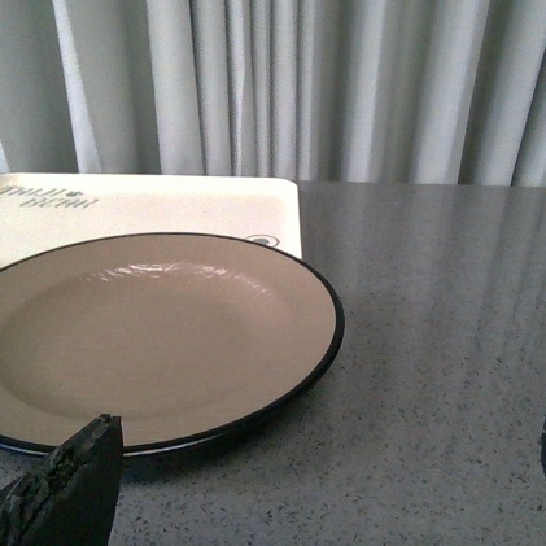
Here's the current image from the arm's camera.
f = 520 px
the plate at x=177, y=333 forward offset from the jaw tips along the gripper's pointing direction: 0.208 m
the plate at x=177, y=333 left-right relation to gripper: left
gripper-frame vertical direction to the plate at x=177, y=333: down
